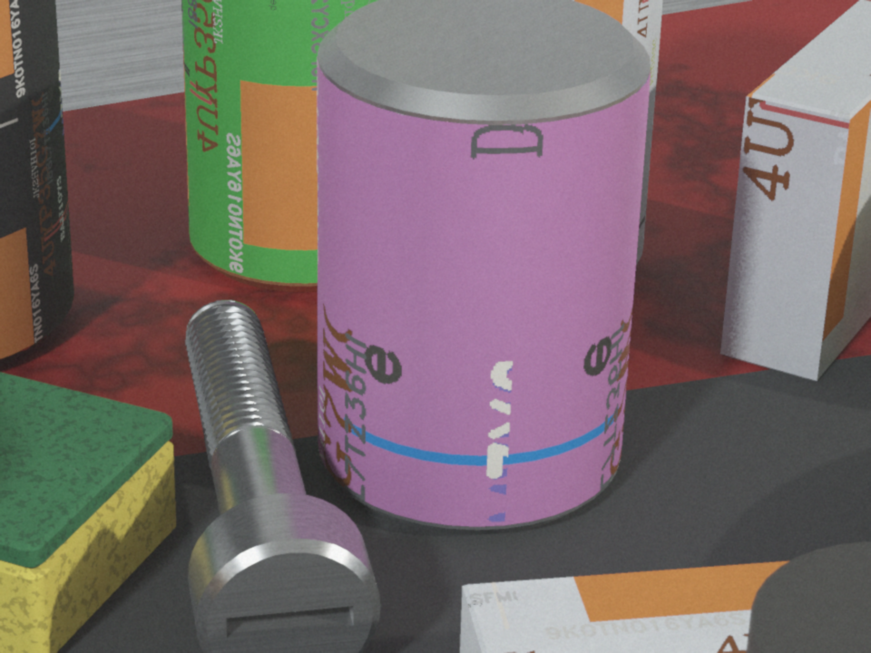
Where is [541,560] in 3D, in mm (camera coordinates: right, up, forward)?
(24, -53, 491)

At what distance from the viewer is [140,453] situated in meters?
0.471

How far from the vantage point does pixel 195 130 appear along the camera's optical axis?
59.4 cm

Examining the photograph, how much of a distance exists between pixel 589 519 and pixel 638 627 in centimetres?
10.9

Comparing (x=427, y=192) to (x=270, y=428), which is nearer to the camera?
(x=427, y=192)

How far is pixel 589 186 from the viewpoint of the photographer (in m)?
0.461

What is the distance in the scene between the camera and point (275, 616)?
1.451ft

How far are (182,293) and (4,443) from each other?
13.8 centimetres

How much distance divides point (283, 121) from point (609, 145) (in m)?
0.140

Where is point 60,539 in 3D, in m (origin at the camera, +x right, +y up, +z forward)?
(-0.078, -0.044, 0.444)

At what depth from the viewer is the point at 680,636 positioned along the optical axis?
39.6cm

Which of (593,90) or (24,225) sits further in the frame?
(24,225)

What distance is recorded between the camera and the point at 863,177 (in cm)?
55.4

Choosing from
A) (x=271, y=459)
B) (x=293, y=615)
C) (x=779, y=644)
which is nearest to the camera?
(x=779, y=644)

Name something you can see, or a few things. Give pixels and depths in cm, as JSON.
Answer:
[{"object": "can", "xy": [476, 257], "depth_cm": 46.0}, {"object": "box", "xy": [805, 207], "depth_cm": 54.5}]

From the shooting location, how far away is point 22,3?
52.2 cm

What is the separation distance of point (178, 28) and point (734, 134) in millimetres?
313

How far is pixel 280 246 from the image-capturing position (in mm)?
593
